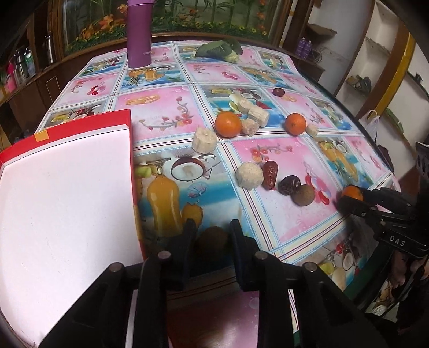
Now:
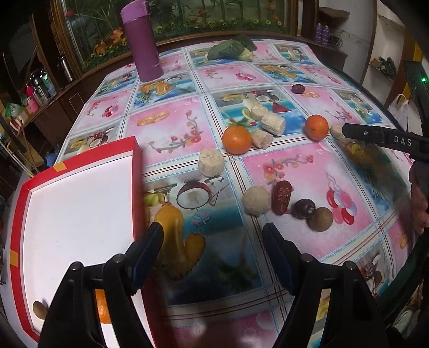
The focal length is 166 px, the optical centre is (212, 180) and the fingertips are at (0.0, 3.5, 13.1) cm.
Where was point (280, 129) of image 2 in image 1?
[265, 121]
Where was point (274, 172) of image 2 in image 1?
[260, 155]
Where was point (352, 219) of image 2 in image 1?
[328, 201]
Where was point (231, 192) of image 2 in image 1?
[223, 168]
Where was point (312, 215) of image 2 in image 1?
[297, 190]
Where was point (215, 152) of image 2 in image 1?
[209, 132]
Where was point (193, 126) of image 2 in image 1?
[184, 110]
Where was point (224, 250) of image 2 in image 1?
[221, 221]
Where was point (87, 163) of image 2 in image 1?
[74, 133]
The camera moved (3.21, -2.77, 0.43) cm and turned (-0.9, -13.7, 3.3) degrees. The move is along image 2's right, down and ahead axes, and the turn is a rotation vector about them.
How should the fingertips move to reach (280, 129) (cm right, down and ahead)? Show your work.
In image 1: (265, 121)
Lens distortion: too large to triangulate
Depth ~ 18.1 cm
Right of the camera ~ 8.2 cm
Down from the camera ~ -6.2 cm
Offset = (right, down, depth) - fingertips = (8.2, -6.2, 18.1) - (0.0, 3.5, 13.1) = (8.2, -9.7, 5.0) cm
Between the fingers? no
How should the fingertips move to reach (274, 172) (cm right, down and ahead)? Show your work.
In image 1: (260, 155)
Lens distortion: small
Without the rotation = (260, 155) rotated by (0.9, 13.7, -3.3) degrees = (306, 145)
Disparity in x = 306 - 274 = 32 px
Pixels from centre = 306 - 212 = 94 px
Depth = (focal length * move right - pixels from centre * move ahead) / disparity = (166 * 3.21 - 94 * 0.43) / 32 = (532.86 - 40.42) / 32 = 492.44 / 32 = 15.4 cm
Right of the camera ~ 6.0 cm
Down from the camera ~ -0.8 cm
Offset = (right, down, depth) - fingertips = (6.0, -0.8, 15.4) - (0.0, 3.5, 13.1) = (6.0, -4.3, 2.3) cm
Between the fingers? no
